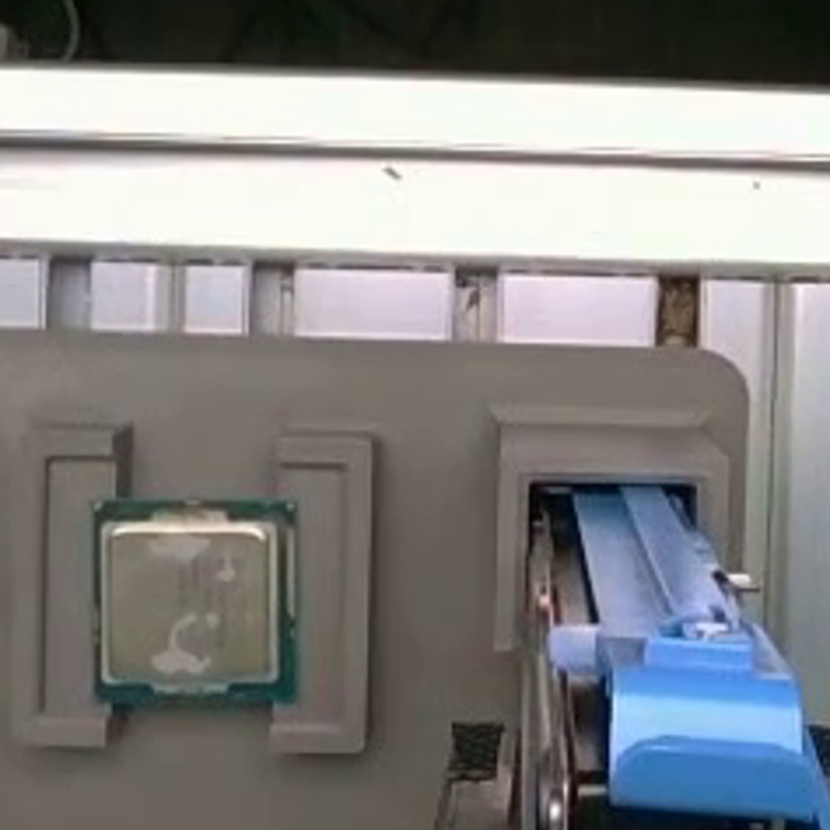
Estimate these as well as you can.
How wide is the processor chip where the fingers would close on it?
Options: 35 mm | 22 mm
35 mm
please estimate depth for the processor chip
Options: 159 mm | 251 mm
251 mm
